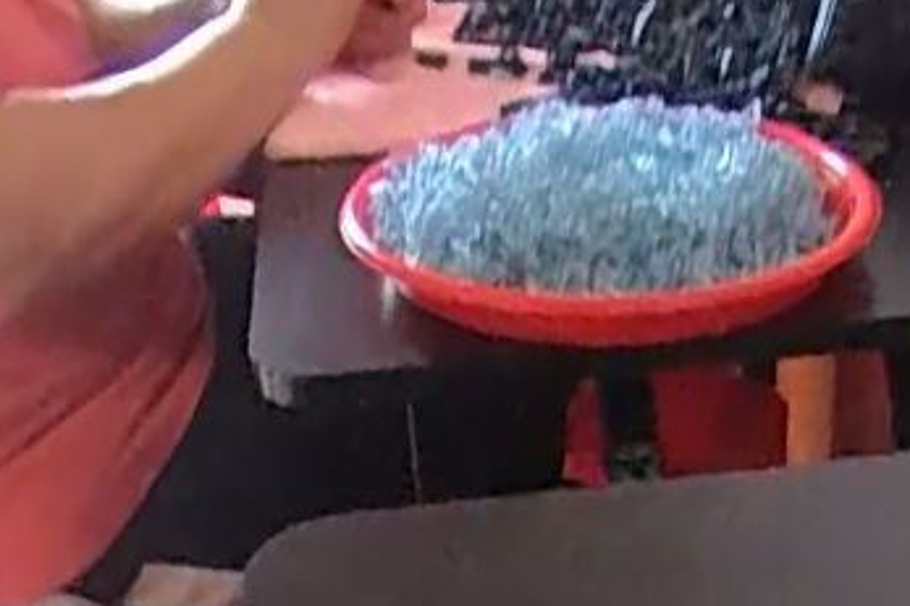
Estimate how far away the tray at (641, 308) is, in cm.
69.0
